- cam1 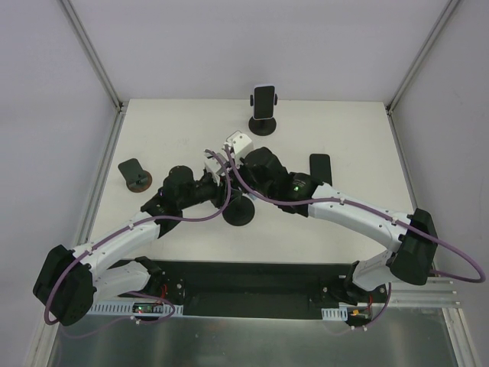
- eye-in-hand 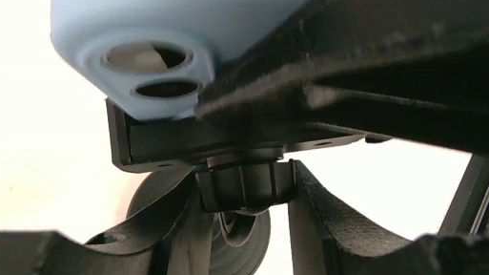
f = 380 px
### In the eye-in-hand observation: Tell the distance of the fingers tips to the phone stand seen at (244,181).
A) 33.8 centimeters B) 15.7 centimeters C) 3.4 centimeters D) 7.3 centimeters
C)

